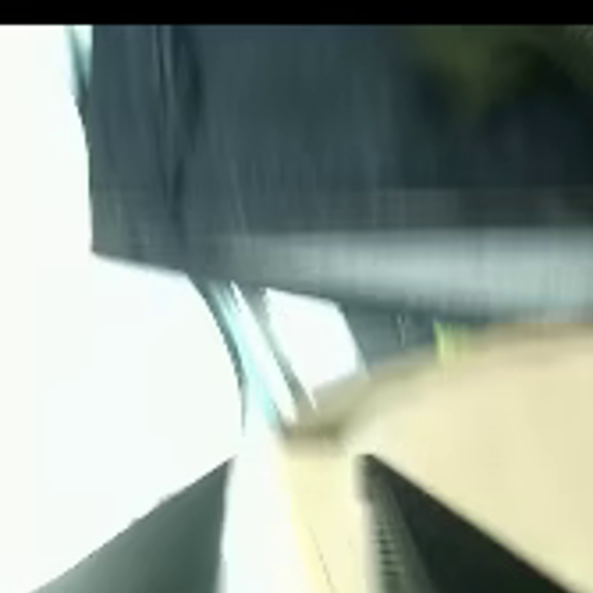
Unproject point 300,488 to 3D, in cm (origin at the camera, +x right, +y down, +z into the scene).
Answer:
(0.1, 7.2, 31.6)

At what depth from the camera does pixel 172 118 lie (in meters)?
0.294

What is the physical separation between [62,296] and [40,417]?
0.047 metres

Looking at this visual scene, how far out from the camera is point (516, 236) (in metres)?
0.303

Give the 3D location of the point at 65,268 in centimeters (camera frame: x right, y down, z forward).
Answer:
(-8.2, -1.0, 30.4)

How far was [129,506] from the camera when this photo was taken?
322 millimetres

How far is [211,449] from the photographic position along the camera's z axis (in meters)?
0.319

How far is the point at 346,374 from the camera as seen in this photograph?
314 millimetres

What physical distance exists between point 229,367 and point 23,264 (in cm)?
8.2

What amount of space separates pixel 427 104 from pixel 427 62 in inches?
0.55

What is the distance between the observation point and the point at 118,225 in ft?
0.989

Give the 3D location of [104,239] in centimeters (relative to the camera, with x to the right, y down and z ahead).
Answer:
(-6.7, -2.0, 30.2)

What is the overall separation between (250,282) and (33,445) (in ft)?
0.338

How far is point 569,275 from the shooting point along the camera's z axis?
0.306 metres

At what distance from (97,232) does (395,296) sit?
10.8 centimetres

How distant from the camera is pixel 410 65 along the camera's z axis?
0.293 meters

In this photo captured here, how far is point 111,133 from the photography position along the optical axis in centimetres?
29.5

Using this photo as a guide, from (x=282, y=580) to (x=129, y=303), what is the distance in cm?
12.1
